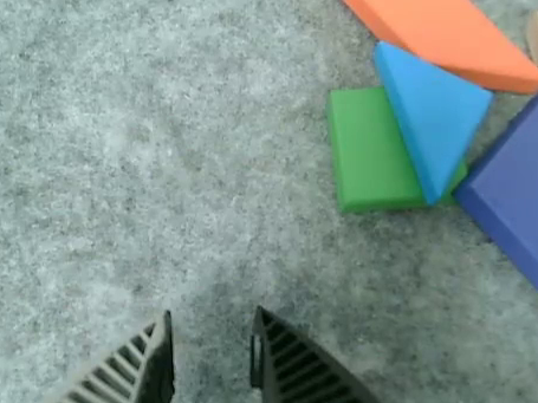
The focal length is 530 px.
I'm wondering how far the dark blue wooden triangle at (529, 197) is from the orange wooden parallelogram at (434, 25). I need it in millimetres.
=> 53
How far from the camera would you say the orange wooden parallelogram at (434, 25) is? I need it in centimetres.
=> 14.7
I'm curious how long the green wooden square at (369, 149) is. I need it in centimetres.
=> 3.4
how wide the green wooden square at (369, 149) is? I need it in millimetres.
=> 18
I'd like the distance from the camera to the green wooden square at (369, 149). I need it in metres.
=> 0.143
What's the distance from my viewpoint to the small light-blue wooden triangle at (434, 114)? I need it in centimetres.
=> 13.7
